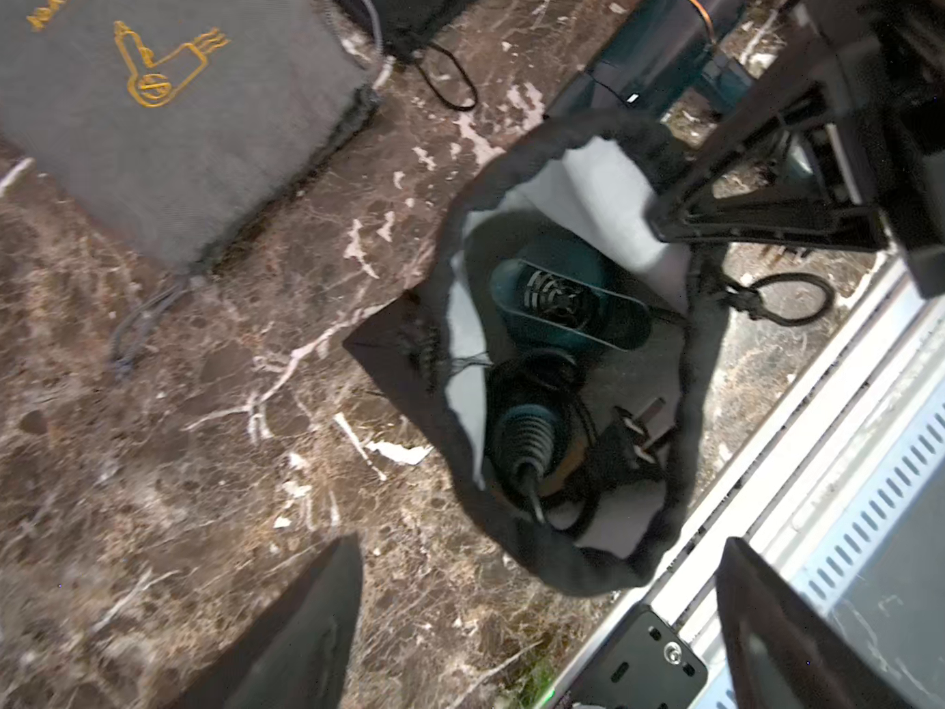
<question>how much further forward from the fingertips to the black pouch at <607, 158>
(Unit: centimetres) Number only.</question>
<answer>10.6</answer>
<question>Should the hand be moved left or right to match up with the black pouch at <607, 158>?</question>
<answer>right</answer>
